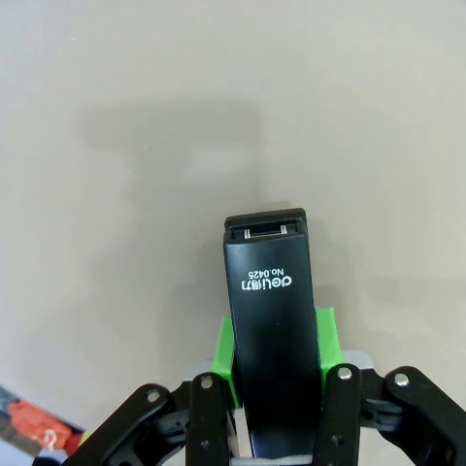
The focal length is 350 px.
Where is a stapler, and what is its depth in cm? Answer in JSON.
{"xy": [271, 331], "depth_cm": 11.1}
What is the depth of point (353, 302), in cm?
17.6
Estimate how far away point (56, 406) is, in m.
0.183
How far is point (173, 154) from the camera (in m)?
0.146
